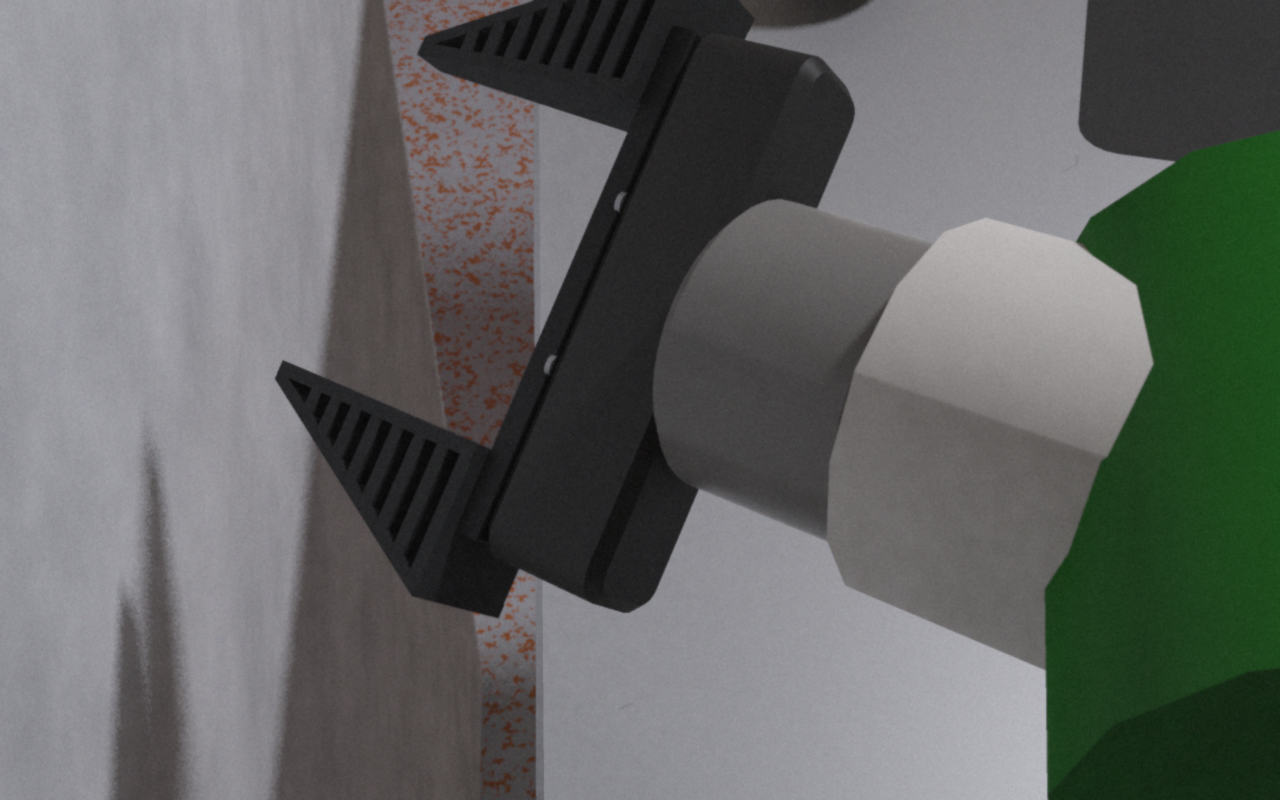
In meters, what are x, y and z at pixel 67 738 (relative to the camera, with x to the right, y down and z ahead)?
(-0.118, 0.070, 0.337)

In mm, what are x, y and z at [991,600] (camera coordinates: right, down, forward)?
(54, 31, 249)

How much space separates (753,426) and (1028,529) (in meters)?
0.053

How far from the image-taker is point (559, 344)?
12.23 inches

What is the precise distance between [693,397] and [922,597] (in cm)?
5.1

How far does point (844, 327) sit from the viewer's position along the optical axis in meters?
0.264

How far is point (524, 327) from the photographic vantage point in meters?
1.745

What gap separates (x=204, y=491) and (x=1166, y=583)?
0.315 meters

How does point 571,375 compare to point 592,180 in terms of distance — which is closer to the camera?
point 571,375

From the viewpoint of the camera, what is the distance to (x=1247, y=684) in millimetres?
193

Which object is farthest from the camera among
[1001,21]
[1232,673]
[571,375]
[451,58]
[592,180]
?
[1001,21]

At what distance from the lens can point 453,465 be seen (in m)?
0.316

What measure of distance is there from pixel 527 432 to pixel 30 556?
0.331 ft

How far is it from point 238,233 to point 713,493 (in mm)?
272

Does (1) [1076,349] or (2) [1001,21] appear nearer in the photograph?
(1) [1076,349]

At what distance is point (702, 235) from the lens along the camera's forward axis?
300mm

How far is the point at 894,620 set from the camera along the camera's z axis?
424 millimetres

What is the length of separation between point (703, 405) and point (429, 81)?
181.8 centimetres

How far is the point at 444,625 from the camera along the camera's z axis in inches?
44.47

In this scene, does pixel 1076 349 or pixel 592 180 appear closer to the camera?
pixel 1076 349

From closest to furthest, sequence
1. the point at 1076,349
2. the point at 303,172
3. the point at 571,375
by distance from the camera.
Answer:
the point at 1076,349, the point at 571,375, the point at 303,172

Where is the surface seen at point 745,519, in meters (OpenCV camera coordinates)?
(0.029, 0.033, 0.447)

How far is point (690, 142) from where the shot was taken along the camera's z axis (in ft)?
1.005
